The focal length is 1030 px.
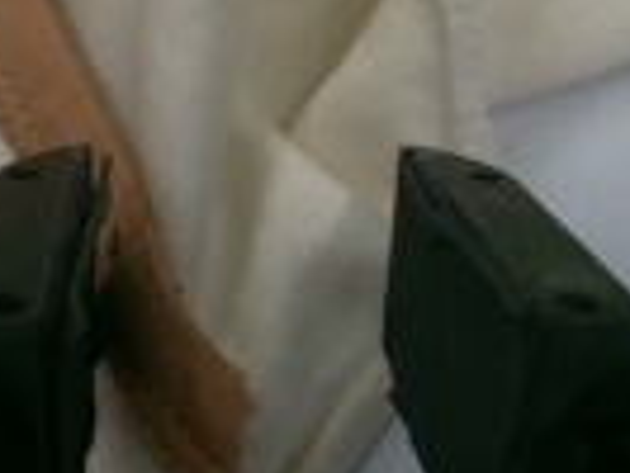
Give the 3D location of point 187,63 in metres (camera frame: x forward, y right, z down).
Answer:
(0.109, -0.014, -0.019)

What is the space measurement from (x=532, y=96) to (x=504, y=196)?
24mm

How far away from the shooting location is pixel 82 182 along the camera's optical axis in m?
0.094

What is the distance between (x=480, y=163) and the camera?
0.100 metres

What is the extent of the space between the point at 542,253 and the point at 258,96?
0.043 metres

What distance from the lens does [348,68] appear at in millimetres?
115

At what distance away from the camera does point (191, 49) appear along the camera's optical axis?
0.110m

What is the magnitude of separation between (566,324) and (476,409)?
0.012 metres

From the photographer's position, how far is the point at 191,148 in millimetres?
110

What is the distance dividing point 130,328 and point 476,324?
0.038 meters

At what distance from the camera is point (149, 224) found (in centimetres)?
10.8

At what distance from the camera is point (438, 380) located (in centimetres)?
9.0

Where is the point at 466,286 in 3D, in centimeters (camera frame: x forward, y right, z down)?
(8.5, 1.2, 0.4)

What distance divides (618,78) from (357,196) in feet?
0.104

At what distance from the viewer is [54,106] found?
11.1 cm

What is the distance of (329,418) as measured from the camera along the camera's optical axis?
10.5cm

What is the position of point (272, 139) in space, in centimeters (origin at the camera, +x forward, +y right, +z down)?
(11.2, -0.5, -1.1)
